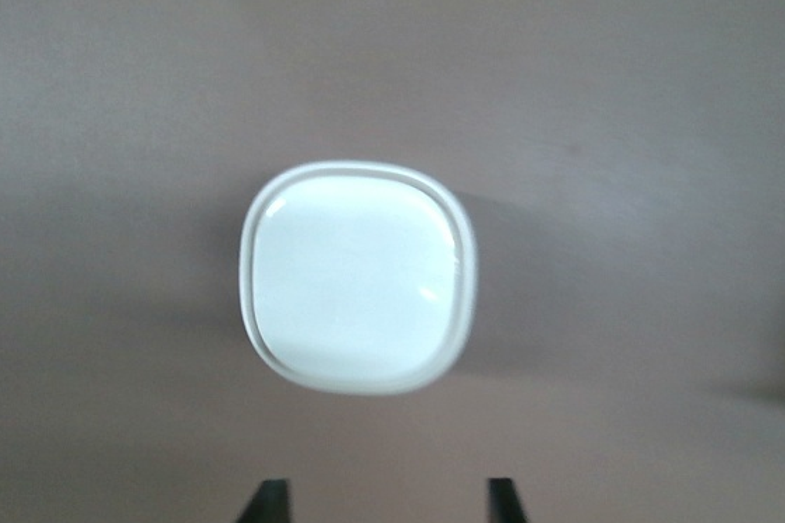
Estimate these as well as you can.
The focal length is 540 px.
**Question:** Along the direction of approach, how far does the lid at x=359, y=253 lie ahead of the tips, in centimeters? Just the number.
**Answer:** 15.0

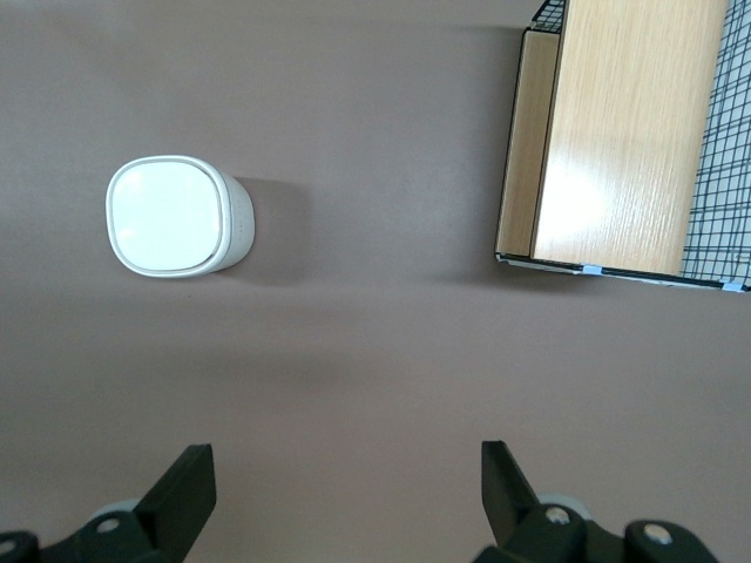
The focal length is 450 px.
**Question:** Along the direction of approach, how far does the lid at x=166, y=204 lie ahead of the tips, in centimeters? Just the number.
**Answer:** 34.0

